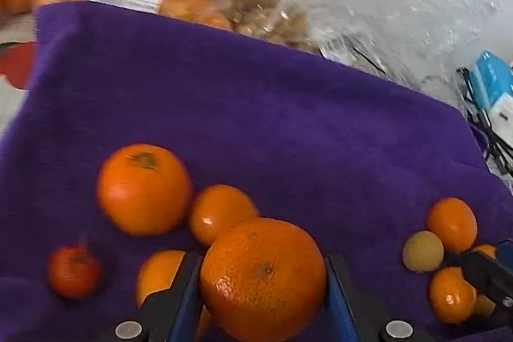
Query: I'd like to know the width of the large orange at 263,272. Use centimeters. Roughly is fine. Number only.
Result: 4
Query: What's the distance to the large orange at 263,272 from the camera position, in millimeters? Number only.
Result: 97
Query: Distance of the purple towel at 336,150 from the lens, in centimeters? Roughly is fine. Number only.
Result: 24
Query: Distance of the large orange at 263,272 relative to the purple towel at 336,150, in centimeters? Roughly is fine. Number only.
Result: 16
